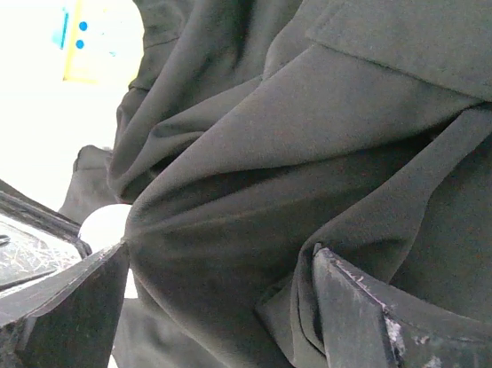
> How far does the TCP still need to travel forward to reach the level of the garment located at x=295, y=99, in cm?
5.4
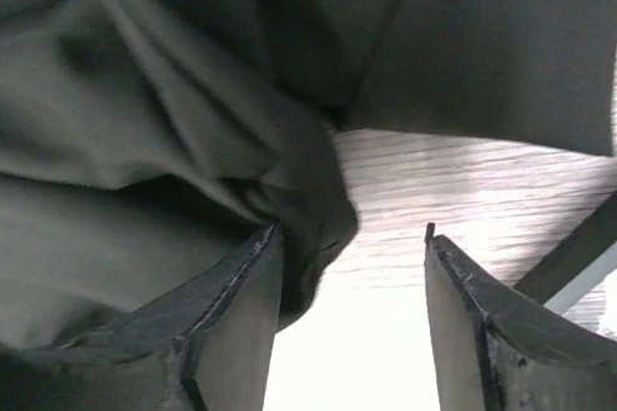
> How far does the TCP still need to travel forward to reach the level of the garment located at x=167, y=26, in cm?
3.7
